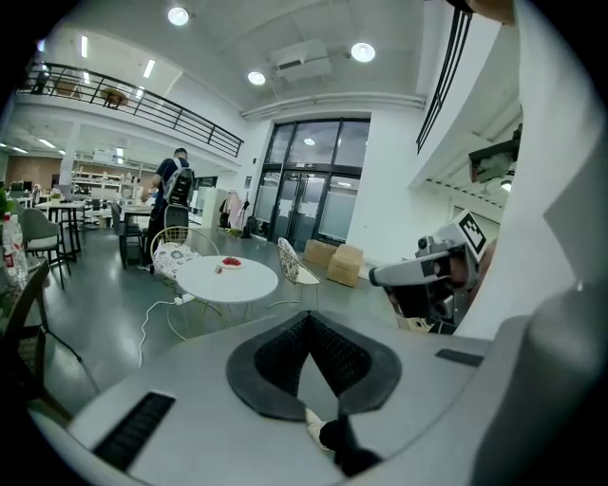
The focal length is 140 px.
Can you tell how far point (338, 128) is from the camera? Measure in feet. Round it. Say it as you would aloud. twelve feet
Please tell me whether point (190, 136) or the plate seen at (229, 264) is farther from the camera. point (190, 136)
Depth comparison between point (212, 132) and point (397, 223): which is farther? point (212, 132)
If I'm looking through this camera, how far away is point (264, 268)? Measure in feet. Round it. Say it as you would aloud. three feet
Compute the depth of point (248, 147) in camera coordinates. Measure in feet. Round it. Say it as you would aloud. fourteen feet
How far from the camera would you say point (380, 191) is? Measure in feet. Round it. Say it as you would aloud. ten feet
